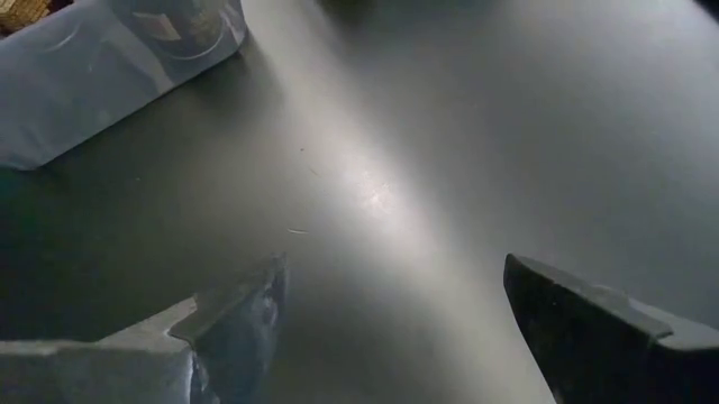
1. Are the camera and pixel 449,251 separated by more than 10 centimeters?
yes
